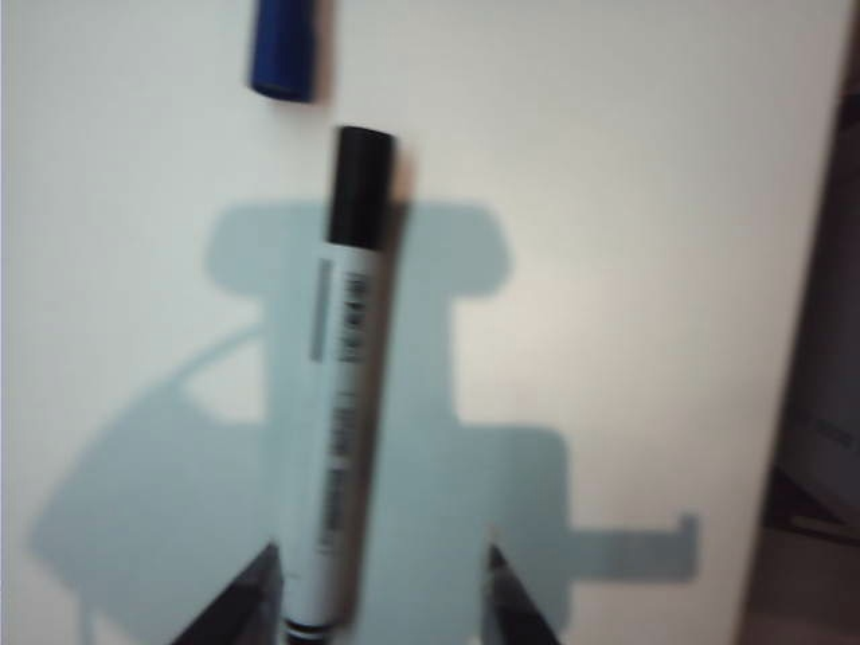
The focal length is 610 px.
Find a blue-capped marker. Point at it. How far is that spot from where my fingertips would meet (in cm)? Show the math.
Where the fingertips would meet: at (381, 568), depth ≈ 9.5 cm
Blue-capped marker: at (282, 70), depth ≈ 16.0 cm
Forward = object depth − fingertip depth = 16.0 − 9.5 = 6.5 cm
Right of the fingertips ≈ -3.2 cm
Down from the fingertips ≈ -10.4 cm
Straight-line distance = √(forward² + right² + down²) = √(6.5² + (-3.2)² + (-10.4)²) = 12.7 cm
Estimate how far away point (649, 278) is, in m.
0.171
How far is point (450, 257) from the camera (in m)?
0.174
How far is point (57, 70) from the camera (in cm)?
17.7
